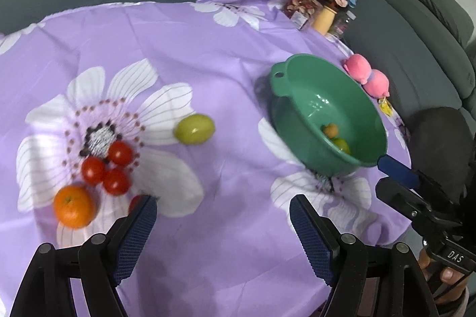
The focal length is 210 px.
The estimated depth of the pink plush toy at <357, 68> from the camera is 50.7 cm.
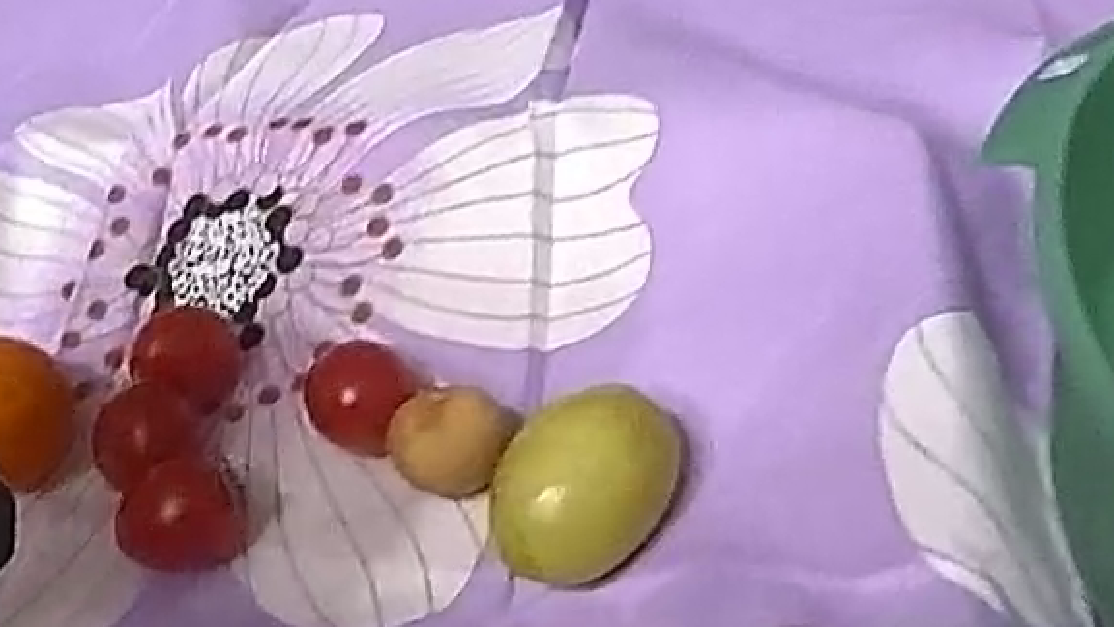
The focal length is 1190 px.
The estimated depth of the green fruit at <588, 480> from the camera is 23.2 cm.
